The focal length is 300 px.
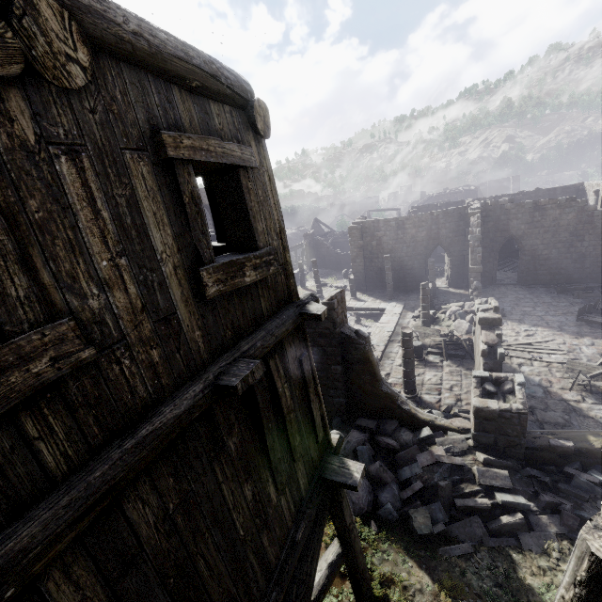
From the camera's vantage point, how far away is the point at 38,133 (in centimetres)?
172

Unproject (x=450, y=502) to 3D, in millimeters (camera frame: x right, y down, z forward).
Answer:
(4094, 5541, 8266)

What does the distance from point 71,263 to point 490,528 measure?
10.5 m

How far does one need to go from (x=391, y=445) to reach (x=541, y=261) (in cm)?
2237

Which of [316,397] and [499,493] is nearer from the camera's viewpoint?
[316,397]

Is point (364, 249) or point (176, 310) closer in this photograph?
point (176, 310)

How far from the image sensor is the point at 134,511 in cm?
207

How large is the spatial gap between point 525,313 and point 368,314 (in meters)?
10.5

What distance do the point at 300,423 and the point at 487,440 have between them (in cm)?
802

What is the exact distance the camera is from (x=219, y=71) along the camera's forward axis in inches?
120

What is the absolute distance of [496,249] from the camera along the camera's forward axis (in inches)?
967

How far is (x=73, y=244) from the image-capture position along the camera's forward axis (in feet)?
6.12

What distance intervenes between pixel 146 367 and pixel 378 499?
9.08 metres

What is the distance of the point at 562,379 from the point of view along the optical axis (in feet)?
43.5

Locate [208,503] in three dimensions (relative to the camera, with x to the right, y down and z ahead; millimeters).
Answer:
(-827, 1809, 2686)

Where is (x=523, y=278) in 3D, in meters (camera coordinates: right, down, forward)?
(18.18, -1.81, 24.59)

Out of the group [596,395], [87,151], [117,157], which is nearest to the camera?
[87,151]

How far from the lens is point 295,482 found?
4.22 meters

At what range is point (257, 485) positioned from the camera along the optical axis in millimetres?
3367

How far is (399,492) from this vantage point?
8898mm

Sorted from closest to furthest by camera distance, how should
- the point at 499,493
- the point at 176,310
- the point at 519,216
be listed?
the point at 176,310
the point at 499,493
the point at 519,216

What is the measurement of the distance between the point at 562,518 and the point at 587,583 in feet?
20.5
